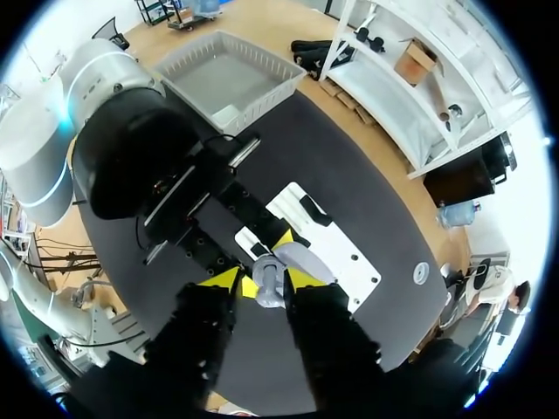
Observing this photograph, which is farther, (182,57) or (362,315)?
(182,57)

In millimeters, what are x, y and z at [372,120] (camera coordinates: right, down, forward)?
(861, -688, 1247)

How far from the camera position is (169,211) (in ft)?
0.370

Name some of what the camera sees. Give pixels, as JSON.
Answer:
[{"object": "grey box", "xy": [275, 97]}]

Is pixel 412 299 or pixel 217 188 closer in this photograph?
pixel 217 188

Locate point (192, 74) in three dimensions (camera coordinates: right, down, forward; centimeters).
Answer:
(-21.9, -37.2, 40.3)

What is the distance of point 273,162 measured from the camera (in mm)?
368

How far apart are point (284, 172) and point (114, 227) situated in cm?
41.0

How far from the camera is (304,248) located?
11.5 cm

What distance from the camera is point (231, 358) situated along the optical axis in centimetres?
28.9

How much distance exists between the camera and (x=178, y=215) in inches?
4.55

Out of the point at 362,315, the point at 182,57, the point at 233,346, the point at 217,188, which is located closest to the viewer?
the point at 217,188

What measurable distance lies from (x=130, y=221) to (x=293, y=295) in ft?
1.302

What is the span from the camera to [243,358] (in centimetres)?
29.1

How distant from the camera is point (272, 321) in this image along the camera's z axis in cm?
31.3

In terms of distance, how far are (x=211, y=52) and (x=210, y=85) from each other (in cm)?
15.9

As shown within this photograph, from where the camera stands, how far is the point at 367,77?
121.5cm

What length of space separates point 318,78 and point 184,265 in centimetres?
167.6
